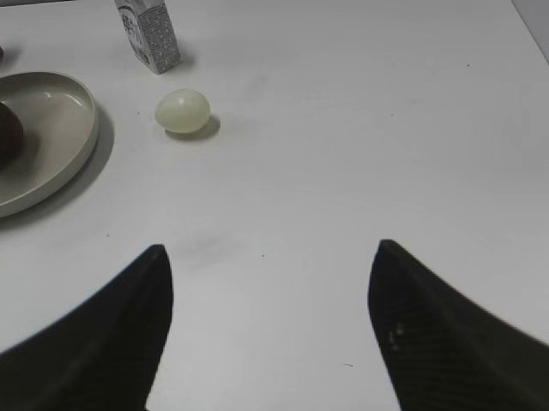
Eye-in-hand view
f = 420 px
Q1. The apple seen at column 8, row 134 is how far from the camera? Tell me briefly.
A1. About 415 mm from the camera.

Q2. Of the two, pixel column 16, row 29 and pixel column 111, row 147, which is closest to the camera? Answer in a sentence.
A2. Pixel column 111, row 147 is closer.

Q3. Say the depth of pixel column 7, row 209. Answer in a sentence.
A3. Its depth is about 378 mm.

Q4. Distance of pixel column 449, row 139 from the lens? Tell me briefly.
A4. Roughly 392 mm.

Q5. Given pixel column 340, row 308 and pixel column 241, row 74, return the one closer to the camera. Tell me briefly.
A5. Pixel column 340, row 308, it seems.

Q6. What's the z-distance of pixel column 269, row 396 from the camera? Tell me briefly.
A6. Around 288 mm.

